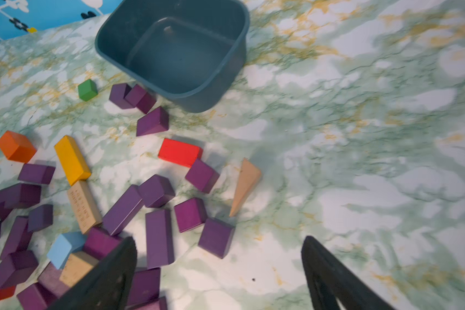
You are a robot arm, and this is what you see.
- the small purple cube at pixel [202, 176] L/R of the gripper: Left.
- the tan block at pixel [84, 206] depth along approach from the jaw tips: 136 mm.
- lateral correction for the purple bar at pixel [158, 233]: Left.
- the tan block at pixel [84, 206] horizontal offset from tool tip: 192 mm left.
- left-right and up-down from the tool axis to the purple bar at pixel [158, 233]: 71 mm left / 110 mm down.
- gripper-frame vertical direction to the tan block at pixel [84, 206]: Down.
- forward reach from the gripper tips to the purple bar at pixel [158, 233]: 96 mm.
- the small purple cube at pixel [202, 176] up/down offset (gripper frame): 48 mm down.
